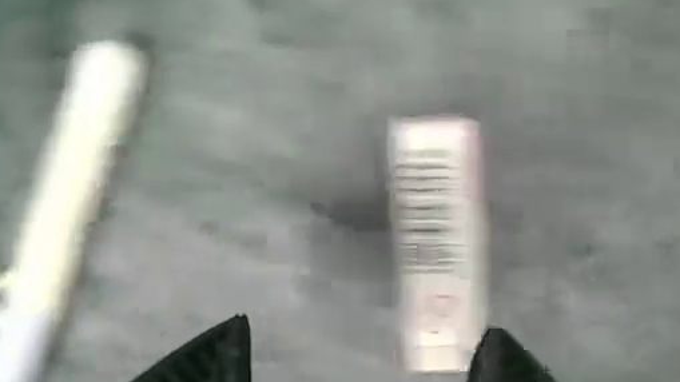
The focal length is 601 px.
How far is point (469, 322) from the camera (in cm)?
13.9
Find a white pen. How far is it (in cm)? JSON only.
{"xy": [49, 268], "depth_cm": 14.3}
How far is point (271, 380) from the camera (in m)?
0.161
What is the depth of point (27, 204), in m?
0.148
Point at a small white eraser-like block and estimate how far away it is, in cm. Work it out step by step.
Pixel: (434, 235)
Edge pixels: (431, 118), (448, 372)
Size in pixels = √((448 − 431)² + (372 − 118)²) = 255 px
True size ≈ 5.9 cm
Distance from the camera = focal length × true size ÷ size in pixels = 601 × 5.9 ÷ 255 = 13.9 cm
